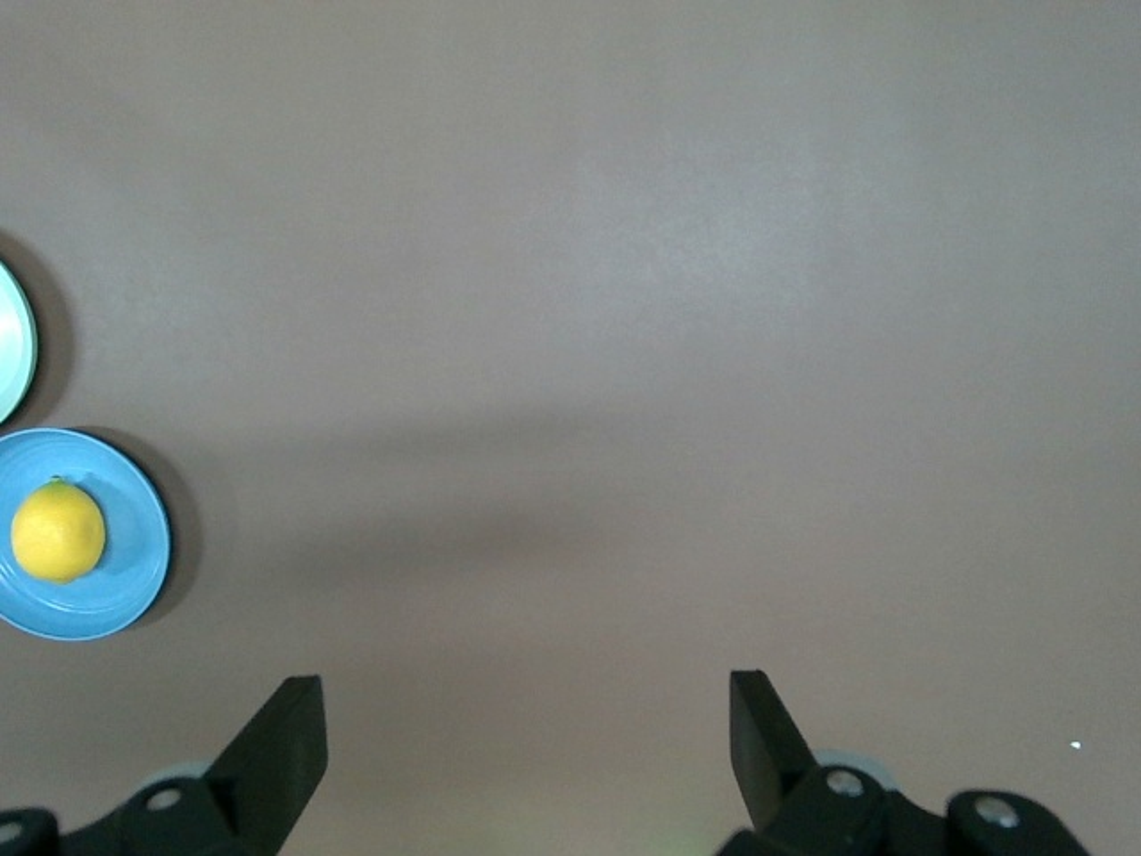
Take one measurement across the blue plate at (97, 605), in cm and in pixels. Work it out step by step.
True size ≈ 19.0 cm
Opposite edges: (85, 436), (85, 639)
Size in the image = 639 − 436 = 203 px
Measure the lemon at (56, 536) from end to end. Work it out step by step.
True size ≈ 7.8 cm
Opposite edges: (37, 576), (81, 488)
Size in the image = √((81 − 37)² + (576 − 488)²) = 98 px
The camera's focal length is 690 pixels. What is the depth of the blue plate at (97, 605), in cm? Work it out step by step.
Distance = focal length × true size ÷ size in the image = 690 × 19.0 ÷ 203 = 64.6 cm
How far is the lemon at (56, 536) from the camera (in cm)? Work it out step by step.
Distance = focal length × true size ÷ size in the image = 690 × 7.8 ÷ 98 = 54.9 cm
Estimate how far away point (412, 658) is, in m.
0.645
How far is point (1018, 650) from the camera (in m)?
0.622
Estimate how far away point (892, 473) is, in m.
0.603
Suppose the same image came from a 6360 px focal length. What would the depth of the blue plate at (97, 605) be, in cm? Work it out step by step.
Distance = focal length × true size ÷ size in the image = 6360 × 19.0 ÷ 203 = 595.3 cm
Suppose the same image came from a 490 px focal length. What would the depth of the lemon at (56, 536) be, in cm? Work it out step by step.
Distance = focal length × true size ÷ size in the image = 490 × 7.8 ÷ 98 = 39.0 cm
